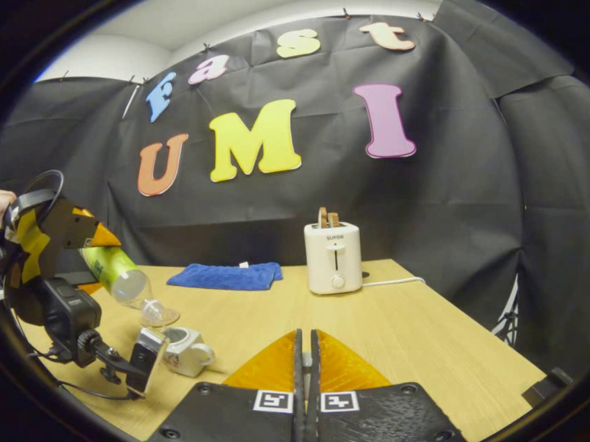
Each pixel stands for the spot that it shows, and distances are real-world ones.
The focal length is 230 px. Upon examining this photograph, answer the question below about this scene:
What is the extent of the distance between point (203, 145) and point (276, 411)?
40.08 inches

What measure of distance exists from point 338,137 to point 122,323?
83.4 cm

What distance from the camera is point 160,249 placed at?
0.95 m

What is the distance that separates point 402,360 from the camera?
21.3cm

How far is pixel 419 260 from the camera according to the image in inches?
26.69

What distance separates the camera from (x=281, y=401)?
57 mm

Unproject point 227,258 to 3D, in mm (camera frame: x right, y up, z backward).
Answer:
(-267, -161, -864)

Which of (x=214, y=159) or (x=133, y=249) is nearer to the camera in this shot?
(x=214, y=159)

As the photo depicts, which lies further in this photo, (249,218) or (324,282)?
(249,218)

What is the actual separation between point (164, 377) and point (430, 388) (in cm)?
32.6

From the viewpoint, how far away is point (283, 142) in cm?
76.8

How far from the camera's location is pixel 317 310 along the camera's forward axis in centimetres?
41.9

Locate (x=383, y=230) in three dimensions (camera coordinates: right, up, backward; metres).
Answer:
(0.292, -0.027, -0.718)

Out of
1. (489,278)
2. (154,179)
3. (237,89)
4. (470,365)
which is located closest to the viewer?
(470,365)

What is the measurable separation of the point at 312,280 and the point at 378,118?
0.59 meters

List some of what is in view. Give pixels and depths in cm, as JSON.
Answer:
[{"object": "white toaster", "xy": [334, 256], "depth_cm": 48.8}, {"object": "wooden table", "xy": [419, 340], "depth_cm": 25.0}, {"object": "folded blue cloth", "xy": [226, 275], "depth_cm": 66.9}, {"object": "teapot", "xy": [186, 350], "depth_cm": 19.9}]

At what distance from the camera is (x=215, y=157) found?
2.828 feet

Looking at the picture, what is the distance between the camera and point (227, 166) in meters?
0.84
